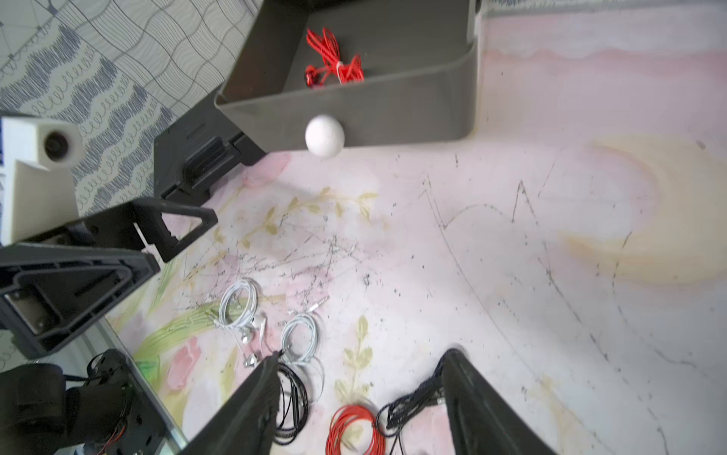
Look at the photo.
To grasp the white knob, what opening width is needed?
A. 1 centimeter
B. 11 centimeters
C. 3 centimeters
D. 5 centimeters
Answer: C
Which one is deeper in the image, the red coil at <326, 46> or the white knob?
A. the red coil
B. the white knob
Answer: A
